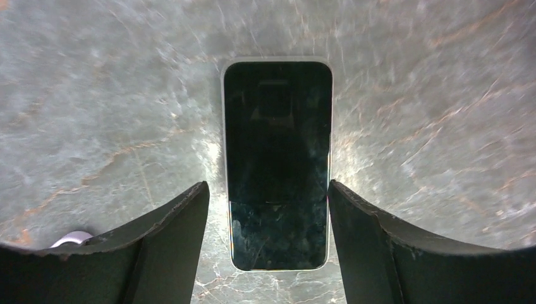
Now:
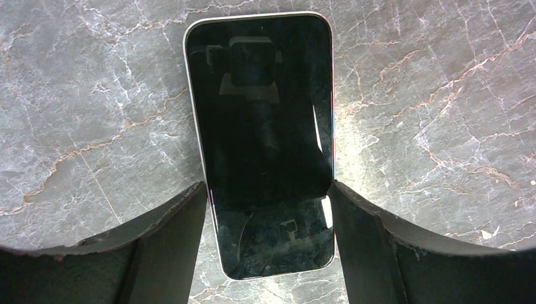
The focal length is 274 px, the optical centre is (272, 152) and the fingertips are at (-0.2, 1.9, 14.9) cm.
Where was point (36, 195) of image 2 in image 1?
[93, 180]
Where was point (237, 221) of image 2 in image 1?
[248, 217]
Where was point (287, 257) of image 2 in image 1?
[286, 255]
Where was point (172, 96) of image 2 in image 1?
[215, 113]
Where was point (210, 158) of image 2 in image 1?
[232, 164]
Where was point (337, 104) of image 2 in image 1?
[340, 131]
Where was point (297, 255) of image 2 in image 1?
[295, 254]
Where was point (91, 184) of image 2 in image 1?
[138, 175]
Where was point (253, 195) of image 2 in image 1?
[263, 196]
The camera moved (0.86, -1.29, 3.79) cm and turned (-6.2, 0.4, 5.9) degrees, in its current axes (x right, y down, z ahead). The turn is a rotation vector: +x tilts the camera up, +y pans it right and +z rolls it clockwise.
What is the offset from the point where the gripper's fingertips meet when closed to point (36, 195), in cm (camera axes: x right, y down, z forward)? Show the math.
Match in image 1: (93, 180)
Lens distortion: small
Corrected for the turn = (93, 180) rotated by (6.2, -0.4, -5.9) degrees = (94, 169)
Disparity in x = 94 − 36 = 58 px
Pixels from centre = 94 − 272 = -178 px
Depth = (focal length × move right − pixels from centre × move ahead) ÷ disparity = (274 × 0.86 − (-178) × 3.79) ÷ 58 = (235.64 − (-674.62)) ÷ 58 = 910.26 ÷ 58 = 15.7 cm
Right of the camera ≈ -13.7 cm
Down from the camera ≈ 2.5 cm
From the fingertips = (right, down, depth) − fingertips = (-13.7, 2.5, 15.7) − (-0.2, 1.9, 14.9) = (-13.5, 0.6, 0.8) cm
Between the fingers? no
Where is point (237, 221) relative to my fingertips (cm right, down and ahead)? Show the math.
Match in image 1: (248, 217)
Lens distortion: small
Corrected for the turn = (248, 217) rotated by (6.2, -0.4, -5.9) degrees = (252, 189)
Disparity in y = 189 − 221 = -32 px
Pixels from centre = 189 − 152 = 37 px
Depth = (focal length × move down − pixels from centre × move ahead) ÷ disparity = (274 × (-1.29) − 37 × 3.79) ÷ (-32) = (-353.46 − 140.23) ÷ (-32) = -493.69 ÷ (-32) = 15.4 cm
Right of the camera = (x − centre x) × depth ÷ focal length = (237 − 272) × 15.4 ÷ 274 = -2.0 cm
Down from the camera = (y − centre y) × depth ÷ focal length = (221 − 152) × 15.4 ÷ 274 = 3.9 cm
From the fingertips = (right, down, depth) − fingertips = (-2.0, 3.9, 15.4) − (-0.2, 1.9, 14.9) = (-1.8, 2.0, 0.5) cm
Between the fingers? maybe
